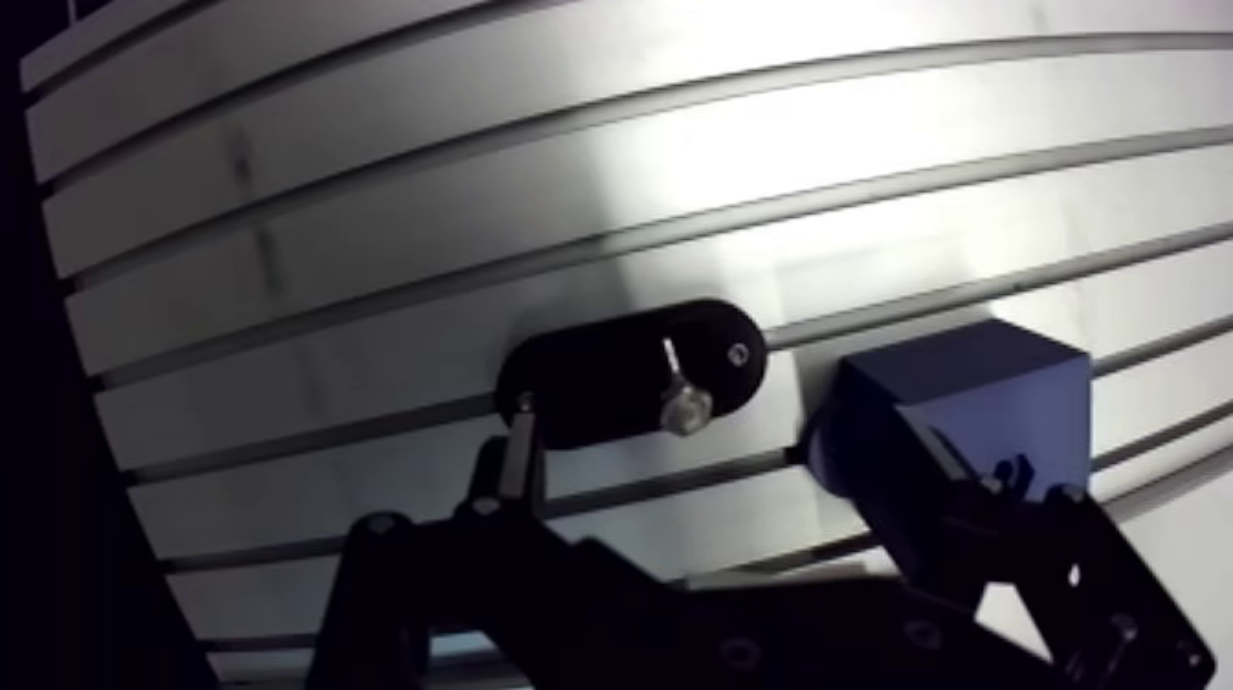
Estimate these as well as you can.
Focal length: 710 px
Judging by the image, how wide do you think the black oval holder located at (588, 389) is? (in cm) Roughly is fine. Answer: 5 centimeters or so.
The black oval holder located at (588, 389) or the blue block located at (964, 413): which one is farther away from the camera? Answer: I'd go with the black oval holder.
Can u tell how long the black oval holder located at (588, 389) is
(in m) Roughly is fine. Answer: That's around 0.10 meters.
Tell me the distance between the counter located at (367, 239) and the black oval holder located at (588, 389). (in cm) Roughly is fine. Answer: My estimate is 10 centimeters.
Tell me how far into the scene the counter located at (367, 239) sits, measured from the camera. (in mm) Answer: Around 263 millimeters.
